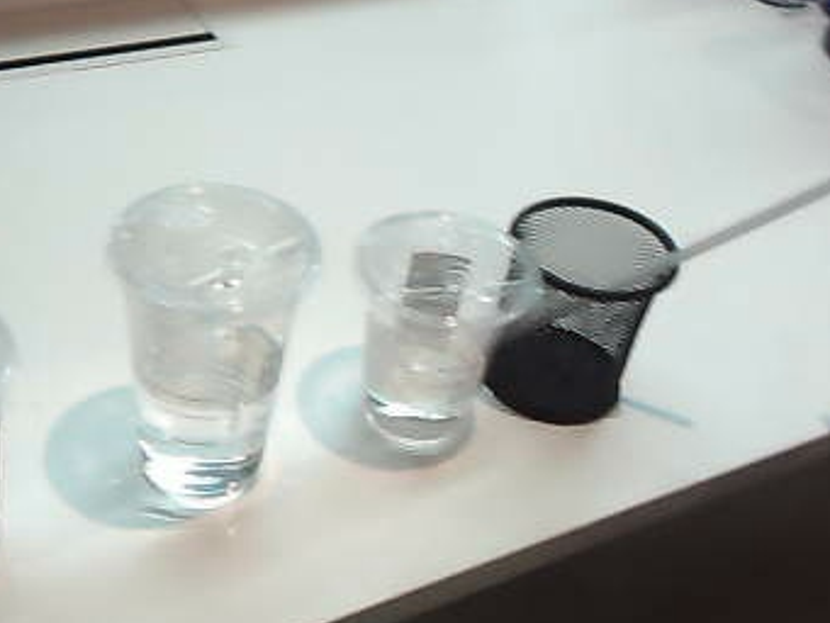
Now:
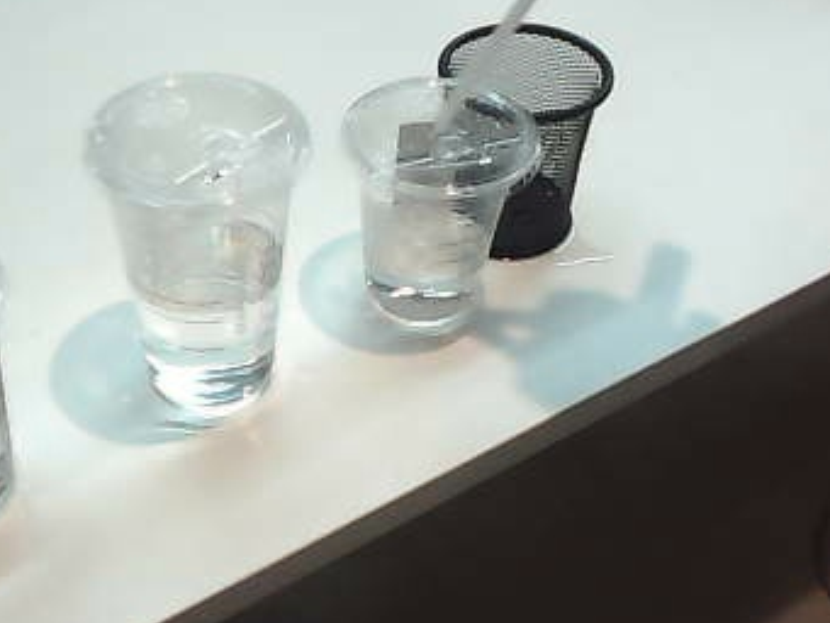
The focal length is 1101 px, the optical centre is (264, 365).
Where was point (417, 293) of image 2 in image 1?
[409, 413]
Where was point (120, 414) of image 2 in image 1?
[106, 496]
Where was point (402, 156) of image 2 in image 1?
[410, 283]
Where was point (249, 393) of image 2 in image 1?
[233, 489]
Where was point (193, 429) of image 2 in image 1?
[175, 518]
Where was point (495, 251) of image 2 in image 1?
[492, 386]
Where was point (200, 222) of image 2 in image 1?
[208, 324]
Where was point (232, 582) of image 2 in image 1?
out of view
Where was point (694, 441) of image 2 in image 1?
[678, 588]
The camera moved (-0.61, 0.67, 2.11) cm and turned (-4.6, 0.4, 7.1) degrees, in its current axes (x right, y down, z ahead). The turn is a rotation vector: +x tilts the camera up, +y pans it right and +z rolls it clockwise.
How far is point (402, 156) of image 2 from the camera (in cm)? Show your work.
Same point in image 1: (410, 283)
Lens distortion: small
With the camera's turn undone = (410, 283) rotated by (4.6, -0.4, -7.1) degrees = (387, 177)
Disparity in y = 177 - 156 = 21 px
Pixels from centre = 177 - 365 = -188 px
Depth = (focal length × move down - pixels from centre × move ahead) / disparity = (1101 × 0.67 - (-188) × 2.11) / 21 = (737.67 - (-396.68)) / 21 = 1134.35 / 21 = 54.0 cm
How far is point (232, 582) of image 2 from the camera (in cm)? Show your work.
Same point in image 1: out of view, so can't triangulate
Depth by eye ≈ 48.8 cm
